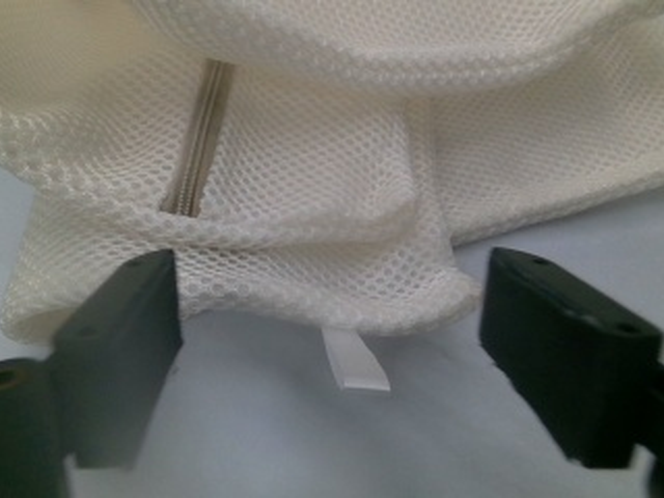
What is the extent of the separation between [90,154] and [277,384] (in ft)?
0.308

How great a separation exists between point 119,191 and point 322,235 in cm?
6.2

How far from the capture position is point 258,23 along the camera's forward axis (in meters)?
0.127

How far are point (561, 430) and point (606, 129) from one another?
0.155m

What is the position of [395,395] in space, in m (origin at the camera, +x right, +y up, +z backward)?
(0.020, -0.047, -0.146)

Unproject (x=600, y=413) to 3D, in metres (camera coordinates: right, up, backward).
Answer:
(0.040, -0.025, -0.072)

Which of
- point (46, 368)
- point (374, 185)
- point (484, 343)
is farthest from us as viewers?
point (374, 185)

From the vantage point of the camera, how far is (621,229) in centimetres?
17.3

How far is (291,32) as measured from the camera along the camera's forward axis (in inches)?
5.17

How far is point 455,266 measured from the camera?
0.554ft

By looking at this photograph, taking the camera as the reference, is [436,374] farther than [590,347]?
Yes

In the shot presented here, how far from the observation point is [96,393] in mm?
62

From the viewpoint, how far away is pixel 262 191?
0.142 m

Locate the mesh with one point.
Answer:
[318,208]

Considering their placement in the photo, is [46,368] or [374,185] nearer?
[46,368]

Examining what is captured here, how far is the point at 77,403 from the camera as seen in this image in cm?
6.2

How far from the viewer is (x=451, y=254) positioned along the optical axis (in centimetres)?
15.6

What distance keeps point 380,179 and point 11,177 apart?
0.172 metres
